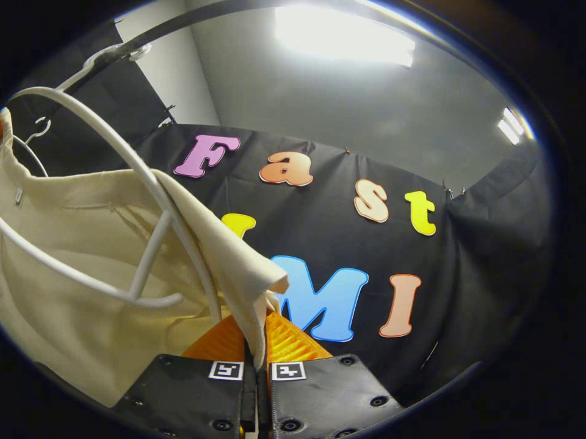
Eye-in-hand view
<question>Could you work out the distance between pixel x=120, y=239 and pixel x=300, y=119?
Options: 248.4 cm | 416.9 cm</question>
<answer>248.4 cm</answer>
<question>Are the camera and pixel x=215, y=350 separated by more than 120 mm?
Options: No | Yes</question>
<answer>No</answer>
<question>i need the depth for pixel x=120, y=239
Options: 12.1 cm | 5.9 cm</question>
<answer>12.1 cm</answer>
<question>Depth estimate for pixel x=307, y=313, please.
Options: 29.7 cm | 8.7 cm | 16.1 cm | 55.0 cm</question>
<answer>55.0 cm</answer>
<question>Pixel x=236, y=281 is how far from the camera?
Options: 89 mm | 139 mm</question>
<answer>89 mm</answer>
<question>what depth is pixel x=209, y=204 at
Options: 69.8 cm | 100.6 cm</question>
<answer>69.8 cm</answer>
